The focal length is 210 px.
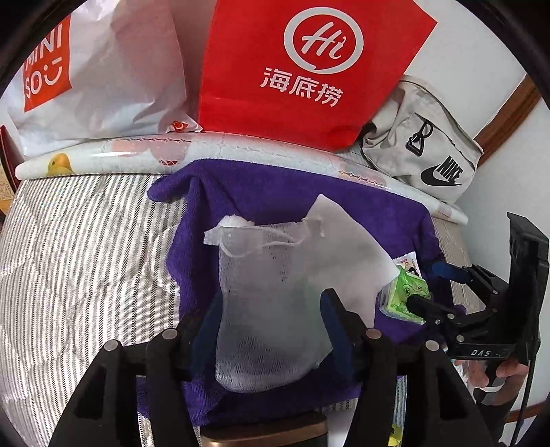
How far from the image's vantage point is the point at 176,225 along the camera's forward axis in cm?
17.9

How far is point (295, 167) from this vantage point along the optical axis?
0.672ft

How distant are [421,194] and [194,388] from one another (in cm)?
39.2

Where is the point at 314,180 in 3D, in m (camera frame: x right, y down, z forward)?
(0.044, -0.061, 0.210)

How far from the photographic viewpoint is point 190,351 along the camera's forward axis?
67 millimetres

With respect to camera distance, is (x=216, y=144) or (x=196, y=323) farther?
(x=216, y=144)

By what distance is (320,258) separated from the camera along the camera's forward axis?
5.76 inches

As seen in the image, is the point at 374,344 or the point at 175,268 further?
the point at 175,268

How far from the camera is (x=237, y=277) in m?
0.14

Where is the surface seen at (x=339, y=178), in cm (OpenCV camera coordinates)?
(7.5, -6.6, 22.0)

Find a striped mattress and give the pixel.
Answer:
[75,258]

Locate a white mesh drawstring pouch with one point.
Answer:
[271,295]

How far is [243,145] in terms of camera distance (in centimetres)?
19.4

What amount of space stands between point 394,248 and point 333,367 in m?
0.17

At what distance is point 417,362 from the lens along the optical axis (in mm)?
58

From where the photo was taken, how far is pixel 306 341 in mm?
132

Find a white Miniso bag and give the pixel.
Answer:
[86,75]

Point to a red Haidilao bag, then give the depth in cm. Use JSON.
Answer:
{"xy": [303, 69], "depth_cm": 17.0}

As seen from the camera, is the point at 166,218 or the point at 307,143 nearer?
the point at 166,218

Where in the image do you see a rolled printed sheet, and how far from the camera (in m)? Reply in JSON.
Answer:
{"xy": [206, 147], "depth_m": 0.178}

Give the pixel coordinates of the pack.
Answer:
(407,292)

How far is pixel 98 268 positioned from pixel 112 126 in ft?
0.45

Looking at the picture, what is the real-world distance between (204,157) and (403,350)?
0.20 metres
